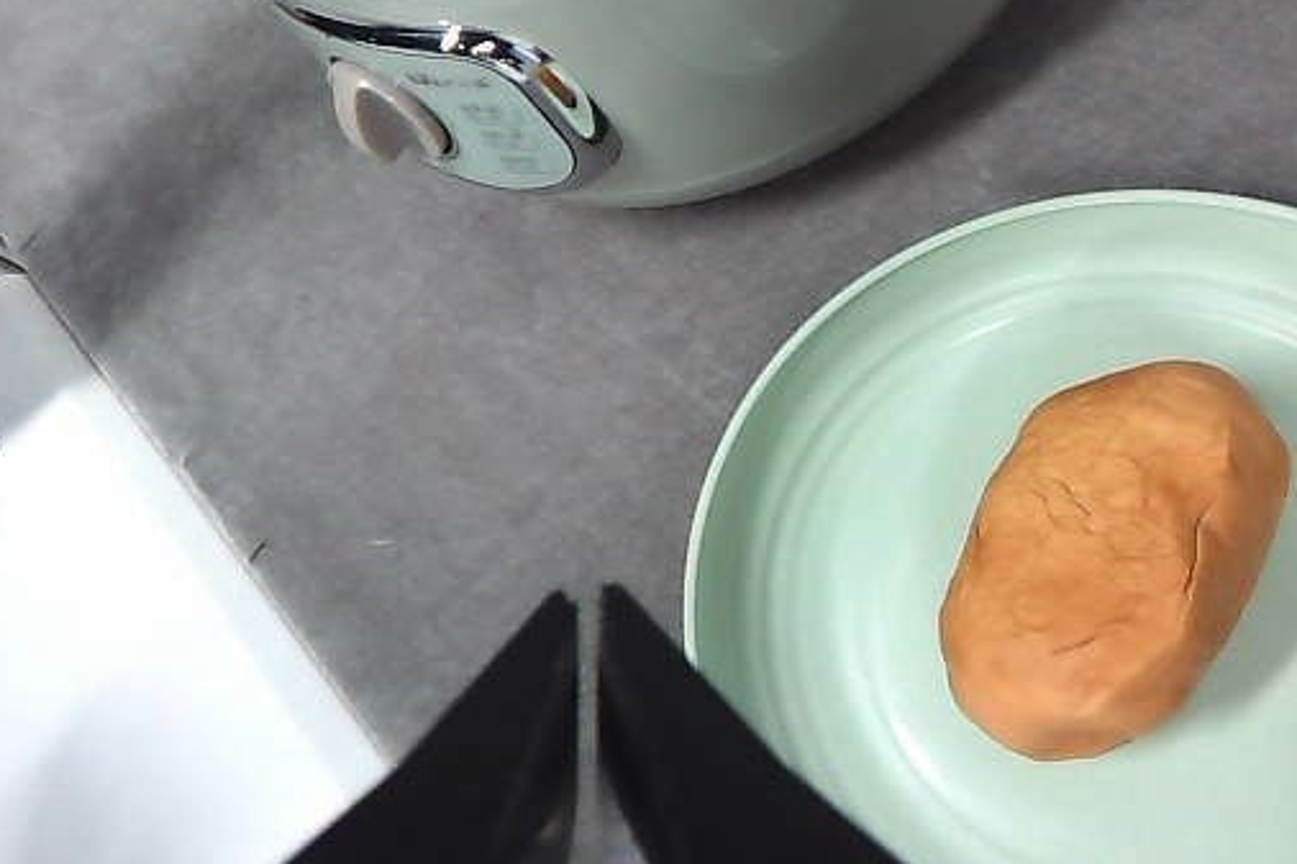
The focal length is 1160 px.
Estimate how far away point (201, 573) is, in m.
0.408
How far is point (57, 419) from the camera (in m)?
0.471
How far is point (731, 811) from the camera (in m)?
0.081
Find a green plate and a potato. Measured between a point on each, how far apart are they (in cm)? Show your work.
Green plate: at (1223, 829), depth ≈ 24.8 cm
Potato: at (1129, 514), depth ≈ 23.1 cm
Difference across the image ≈ 7.5 cm
Depth difference = 24.8 − 23.1 = 1.7 cm
Distance = √(difference across the image² + depth difference²) = √(7.5² + 1.7²) = 7.7 cm
